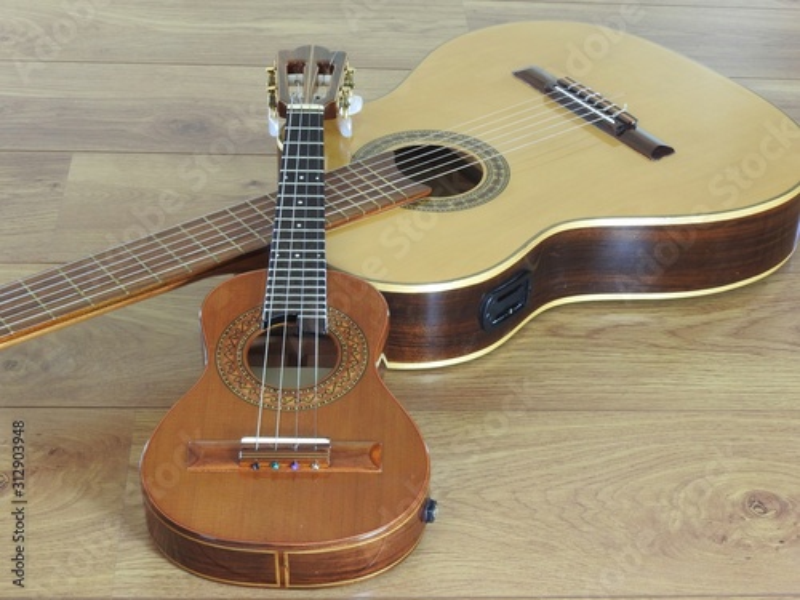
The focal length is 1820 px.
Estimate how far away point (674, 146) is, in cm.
177.1
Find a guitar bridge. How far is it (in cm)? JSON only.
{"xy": [284, 455], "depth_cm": 142.5}
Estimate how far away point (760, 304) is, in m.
1.766
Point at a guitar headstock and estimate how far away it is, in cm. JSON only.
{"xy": [311, 80], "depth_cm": 176.6}
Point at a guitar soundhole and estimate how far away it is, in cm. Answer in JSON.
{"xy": [445, 167], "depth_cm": 175.9}
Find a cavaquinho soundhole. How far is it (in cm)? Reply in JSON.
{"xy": [292, 360], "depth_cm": 152.1}
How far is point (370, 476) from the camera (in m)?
1.426
